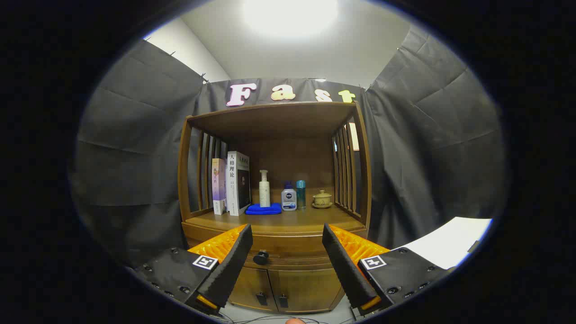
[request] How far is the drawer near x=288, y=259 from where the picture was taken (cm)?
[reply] ~31.5 cm.
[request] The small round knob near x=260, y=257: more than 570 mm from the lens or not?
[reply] No.
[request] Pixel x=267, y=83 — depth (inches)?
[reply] ~53.8 in.
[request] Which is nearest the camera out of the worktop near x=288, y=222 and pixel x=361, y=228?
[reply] Pixel x=361, y=228.
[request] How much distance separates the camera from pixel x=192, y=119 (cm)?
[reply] ~39.0 cm.
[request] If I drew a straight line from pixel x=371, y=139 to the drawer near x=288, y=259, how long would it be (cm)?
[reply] ~137.3 cm.
